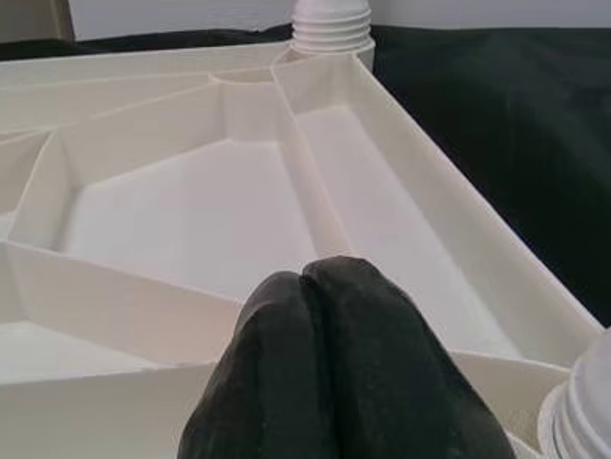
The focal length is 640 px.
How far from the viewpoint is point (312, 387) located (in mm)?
65

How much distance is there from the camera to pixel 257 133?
1.205 feet

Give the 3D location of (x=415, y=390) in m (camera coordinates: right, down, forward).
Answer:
(0.011, 0.016, 0.065)

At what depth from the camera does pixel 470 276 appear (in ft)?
0.72

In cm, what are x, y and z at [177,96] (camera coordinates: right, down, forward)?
(-6.9, -7.2, 33.8)

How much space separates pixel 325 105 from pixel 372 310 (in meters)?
0.32

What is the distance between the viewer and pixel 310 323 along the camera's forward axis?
0.242ft

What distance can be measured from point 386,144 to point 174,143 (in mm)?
115

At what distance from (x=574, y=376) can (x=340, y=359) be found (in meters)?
0.08

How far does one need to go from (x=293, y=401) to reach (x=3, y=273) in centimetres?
17.1

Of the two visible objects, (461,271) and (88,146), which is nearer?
(461,271)

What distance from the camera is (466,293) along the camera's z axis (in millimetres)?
216

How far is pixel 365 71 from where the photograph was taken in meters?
0.37

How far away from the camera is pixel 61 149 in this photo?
304 millimetres

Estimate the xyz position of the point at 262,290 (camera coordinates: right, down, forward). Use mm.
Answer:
(-6, 8, 86)

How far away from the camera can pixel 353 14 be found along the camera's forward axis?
1.269 ft

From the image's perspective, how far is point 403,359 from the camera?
0.07 metres

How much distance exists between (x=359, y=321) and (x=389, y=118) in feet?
0.92

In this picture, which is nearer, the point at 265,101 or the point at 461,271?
the point at 461,271

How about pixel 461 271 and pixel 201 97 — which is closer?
pixel 461 271

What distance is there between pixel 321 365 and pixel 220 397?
1.1 cm
